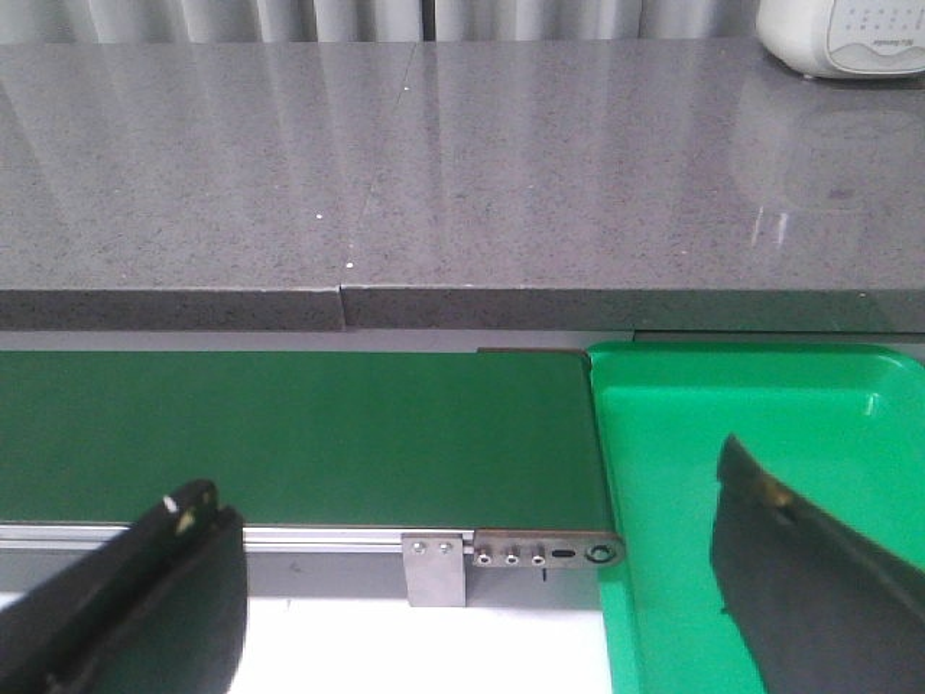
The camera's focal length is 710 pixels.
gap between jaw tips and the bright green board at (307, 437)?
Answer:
33.8 cm
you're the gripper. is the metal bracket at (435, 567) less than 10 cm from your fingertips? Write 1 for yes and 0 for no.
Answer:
0
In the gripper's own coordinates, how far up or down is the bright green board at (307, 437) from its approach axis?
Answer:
down 14.5 cm
